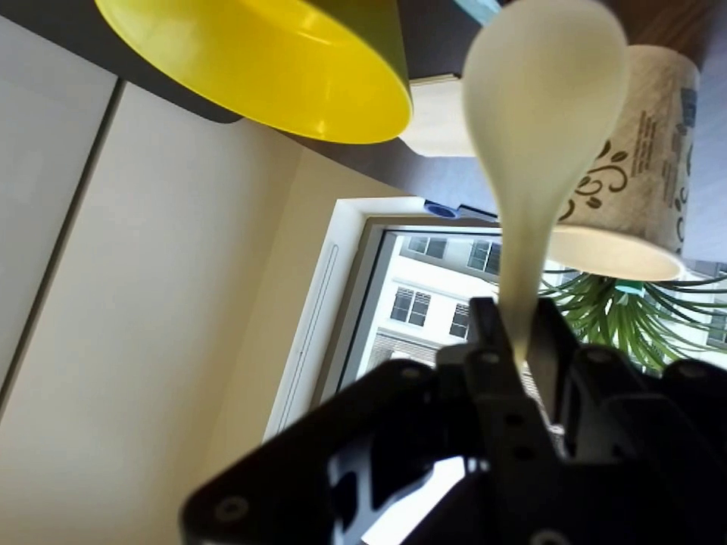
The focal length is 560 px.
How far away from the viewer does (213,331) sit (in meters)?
1.86

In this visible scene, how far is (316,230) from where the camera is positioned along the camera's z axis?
1806mm

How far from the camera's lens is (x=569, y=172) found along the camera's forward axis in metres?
0.14

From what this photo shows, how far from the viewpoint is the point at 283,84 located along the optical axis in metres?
0.40

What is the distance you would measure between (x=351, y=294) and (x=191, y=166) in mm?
652

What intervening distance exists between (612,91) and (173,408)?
1.84m

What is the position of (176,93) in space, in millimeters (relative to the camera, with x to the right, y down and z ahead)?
(-529, -512, 1642)

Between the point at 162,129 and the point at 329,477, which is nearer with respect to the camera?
the point at 329,477

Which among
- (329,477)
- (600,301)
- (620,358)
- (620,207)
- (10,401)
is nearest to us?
(329,477)

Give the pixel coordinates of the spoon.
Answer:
(544,83)

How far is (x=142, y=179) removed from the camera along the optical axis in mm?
1744

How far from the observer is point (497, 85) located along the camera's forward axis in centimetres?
13.8

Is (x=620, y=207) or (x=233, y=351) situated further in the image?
(x=233, y=351)

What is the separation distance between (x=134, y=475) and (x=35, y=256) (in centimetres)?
70.0

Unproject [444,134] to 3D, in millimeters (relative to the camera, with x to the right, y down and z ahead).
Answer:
(73, -124, 494)

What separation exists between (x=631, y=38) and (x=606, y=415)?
266mm

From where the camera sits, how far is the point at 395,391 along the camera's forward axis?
0.11m

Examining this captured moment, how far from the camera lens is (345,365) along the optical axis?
1.76 m
